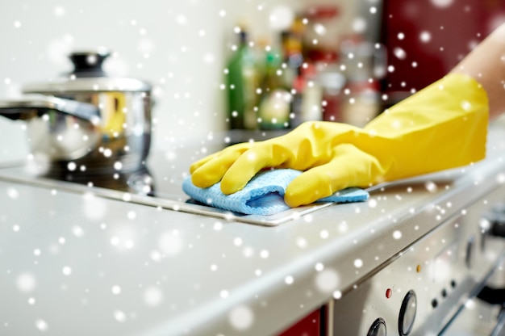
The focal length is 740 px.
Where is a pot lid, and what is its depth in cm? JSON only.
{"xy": [89, 77], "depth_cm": 97.5}
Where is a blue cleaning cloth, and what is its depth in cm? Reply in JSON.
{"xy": [263, 193], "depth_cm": 76.8}
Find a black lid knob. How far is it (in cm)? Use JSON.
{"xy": [89, 62], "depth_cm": 98.3}
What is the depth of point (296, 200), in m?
0.78
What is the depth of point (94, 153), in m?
0.96
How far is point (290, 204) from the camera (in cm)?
78.1
